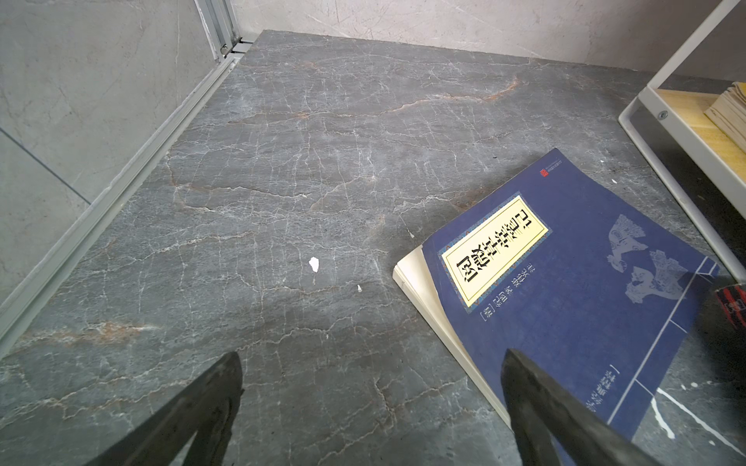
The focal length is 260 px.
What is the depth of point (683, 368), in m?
0.150
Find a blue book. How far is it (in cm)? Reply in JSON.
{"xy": [550, 274], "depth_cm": 16.4}
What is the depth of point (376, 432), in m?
0.127
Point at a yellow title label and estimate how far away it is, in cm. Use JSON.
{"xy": [480, 258], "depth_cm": 15.6}
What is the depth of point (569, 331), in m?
0.147
